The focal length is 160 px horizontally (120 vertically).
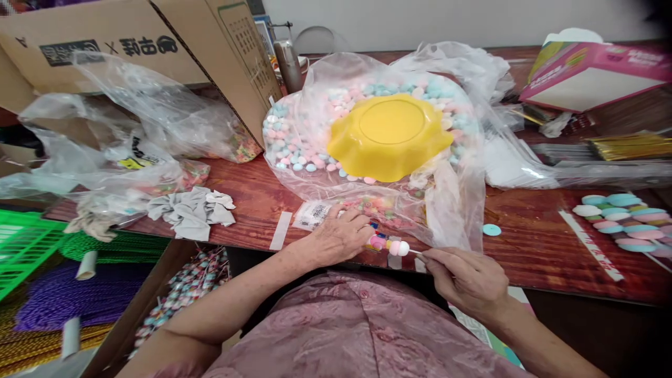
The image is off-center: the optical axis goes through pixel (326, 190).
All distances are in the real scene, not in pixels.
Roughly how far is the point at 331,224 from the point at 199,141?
14.12 inches

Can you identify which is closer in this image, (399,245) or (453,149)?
(399,245)

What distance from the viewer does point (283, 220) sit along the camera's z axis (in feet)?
1.171

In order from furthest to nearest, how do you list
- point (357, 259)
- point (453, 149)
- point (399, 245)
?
point (453, 149) → point (357, 259) → point (399, 245)

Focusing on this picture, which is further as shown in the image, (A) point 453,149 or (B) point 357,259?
(A) point 453,149

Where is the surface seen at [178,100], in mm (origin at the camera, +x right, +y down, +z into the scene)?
(-282, -227, 314)

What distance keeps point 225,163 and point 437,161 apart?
1.710ft

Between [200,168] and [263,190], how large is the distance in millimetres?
185

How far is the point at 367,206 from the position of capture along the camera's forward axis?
1.138ft

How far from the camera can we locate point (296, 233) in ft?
1.136

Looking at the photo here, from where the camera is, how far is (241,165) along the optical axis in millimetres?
455

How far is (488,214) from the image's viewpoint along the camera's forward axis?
1.092ft

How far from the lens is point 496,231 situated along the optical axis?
1.004 ft

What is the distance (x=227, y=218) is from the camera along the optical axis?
357mm

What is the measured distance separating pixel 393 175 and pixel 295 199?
22.7cm

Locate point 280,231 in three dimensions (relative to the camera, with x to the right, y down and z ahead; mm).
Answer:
(-96, 113, 347)

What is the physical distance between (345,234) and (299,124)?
33.5cm

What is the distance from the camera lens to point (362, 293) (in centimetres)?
25.3

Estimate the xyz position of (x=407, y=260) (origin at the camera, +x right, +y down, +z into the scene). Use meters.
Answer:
(0.147, 0.166, 0.298)

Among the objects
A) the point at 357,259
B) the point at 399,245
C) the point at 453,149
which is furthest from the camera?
the point at 453,149

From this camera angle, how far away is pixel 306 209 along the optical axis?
14.33 inches

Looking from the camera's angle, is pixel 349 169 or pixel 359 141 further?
pixel 349 169

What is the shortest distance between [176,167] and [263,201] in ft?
0.686
